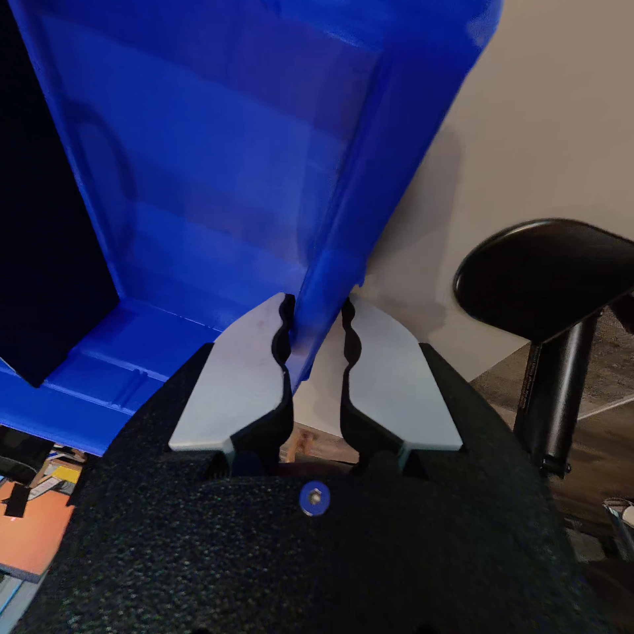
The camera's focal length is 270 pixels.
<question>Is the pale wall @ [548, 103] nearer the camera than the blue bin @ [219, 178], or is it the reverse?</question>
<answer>The pale wall</answer>
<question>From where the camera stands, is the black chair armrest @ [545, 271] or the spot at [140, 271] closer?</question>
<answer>The black chair armrest @ [545, 271]</answer>
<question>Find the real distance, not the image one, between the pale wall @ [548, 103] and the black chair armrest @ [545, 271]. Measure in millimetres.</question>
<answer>66 millimetres</answer>
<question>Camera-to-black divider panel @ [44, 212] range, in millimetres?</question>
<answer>133 millimetres</answer>
